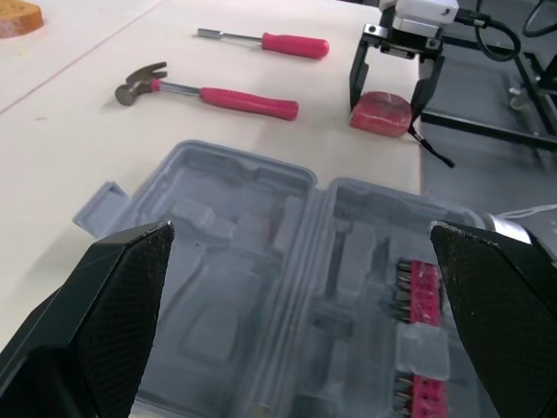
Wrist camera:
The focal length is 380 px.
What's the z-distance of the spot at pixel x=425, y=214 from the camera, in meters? 0.288 m, roughly.
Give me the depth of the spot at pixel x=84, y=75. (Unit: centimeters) That's 39.6 cm.
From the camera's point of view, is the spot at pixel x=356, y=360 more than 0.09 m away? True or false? True.
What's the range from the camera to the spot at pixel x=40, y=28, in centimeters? About 46.1 cm.
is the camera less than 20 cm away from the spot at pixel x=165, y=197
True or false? False.
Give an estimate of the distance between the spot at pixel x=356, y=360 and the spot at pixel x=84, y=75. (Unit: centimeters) Roughly 38.7 cm.
